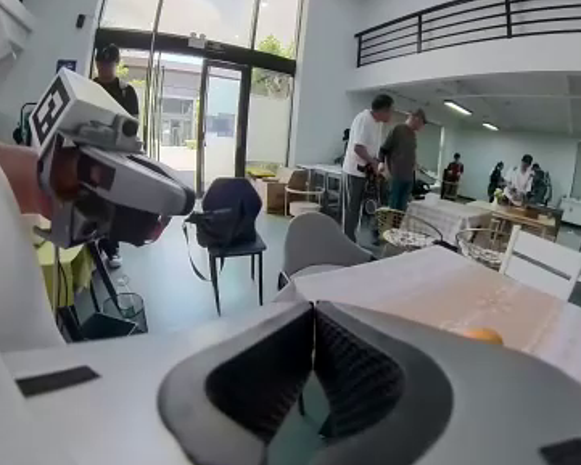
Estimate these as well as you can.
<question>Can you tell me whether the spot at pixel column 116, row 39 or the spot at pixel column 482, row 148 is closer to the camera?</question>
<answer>the spot at pixel column 116, row 39</answer>
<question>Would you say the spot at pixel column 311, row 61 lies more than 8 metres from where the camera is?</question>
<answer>no</answer>
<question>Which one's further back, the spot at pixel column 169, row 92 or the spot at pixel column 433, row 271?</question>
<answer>the spot at pixel column 169, row 92</answer>
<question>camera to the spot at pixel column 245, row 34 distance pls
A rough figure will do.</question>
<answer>3.4 metres</answer>
